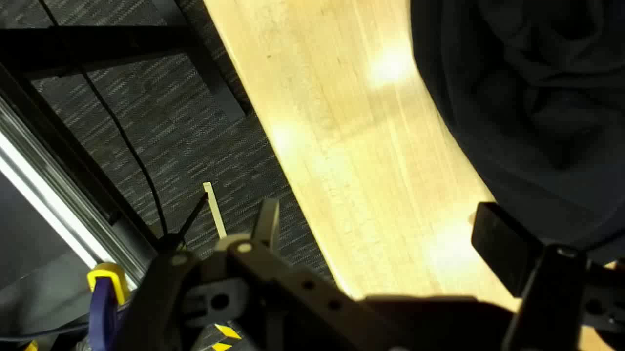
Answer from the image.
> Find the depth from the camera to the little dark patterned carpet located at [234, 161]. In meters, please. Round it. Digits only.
1.33
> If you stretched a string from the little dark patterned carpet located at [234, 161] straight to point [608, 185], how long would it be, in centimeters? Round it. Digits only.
121
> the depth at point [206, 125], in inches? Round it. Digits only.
50
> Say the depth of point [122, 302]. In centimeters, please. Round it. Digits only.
31
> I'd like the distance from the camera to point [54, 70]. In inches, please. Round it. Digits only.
21
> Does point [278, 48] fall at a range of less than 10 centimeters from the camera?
No.
